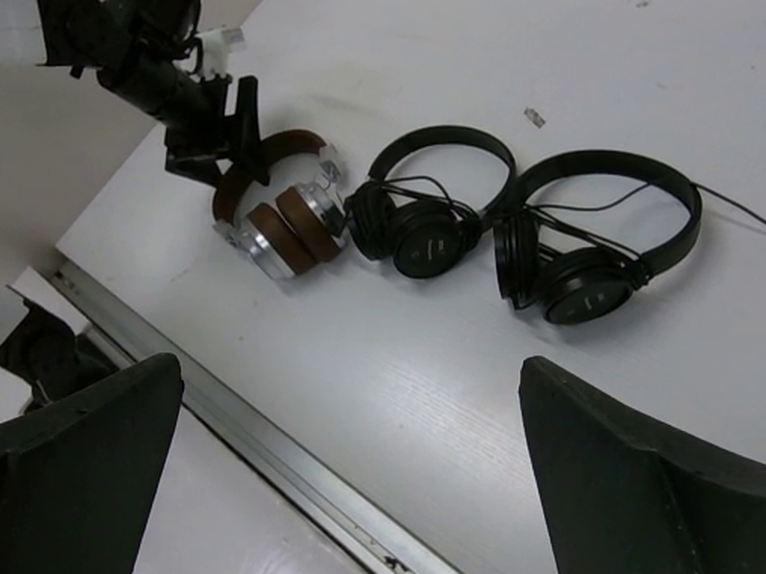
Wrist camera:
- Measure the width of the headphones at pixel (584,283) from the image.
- 0.142m
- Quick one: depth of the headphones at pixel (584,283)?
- 0.409m
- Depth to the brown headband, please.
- 0.692m
